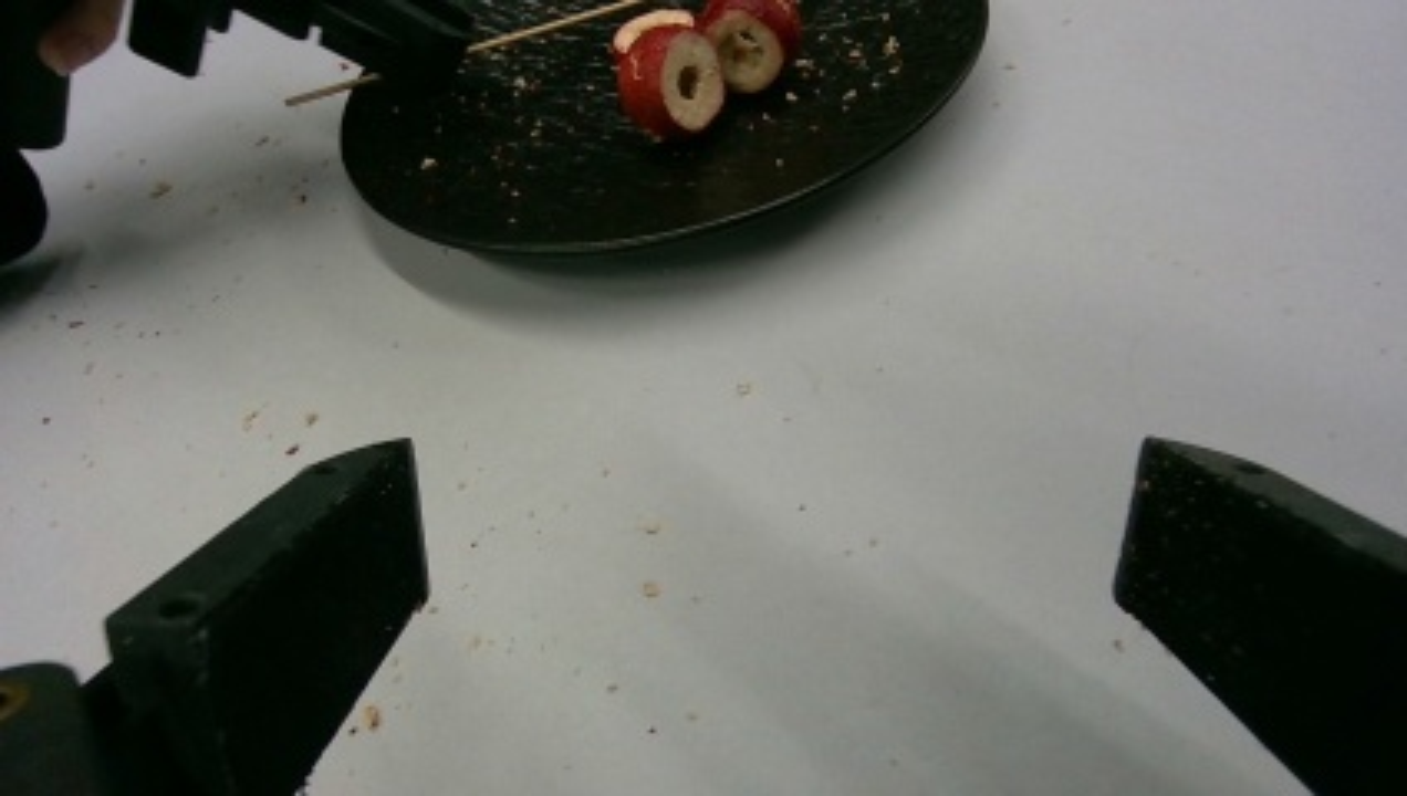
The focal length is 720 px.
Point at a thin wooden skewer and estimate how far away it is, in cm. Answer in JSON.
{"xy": [323, 91], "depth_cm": 29.6}
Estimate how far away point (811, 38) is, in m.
0.23
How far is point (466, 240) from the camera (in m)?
0.19
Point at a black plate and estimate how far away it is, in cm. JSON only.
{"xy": [509, 167], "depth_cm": 22.1}
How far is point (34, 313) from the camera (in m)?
0.24
